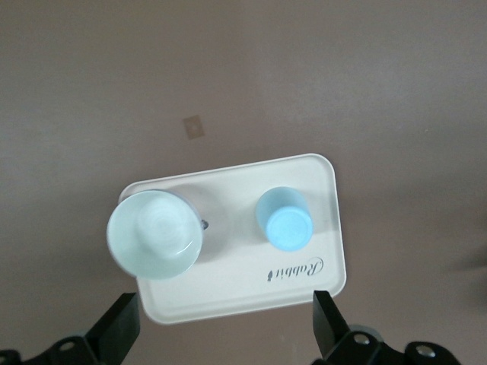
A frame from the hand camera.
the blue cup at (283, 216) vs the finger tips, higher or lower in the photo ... higher
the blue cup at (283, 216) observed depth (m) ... 0.343
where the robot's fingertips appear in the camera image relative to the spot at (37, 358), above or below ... above
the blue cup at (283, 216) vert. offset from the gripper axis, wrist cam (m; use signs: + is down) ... -0.011
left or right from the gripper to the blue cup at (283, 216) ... right
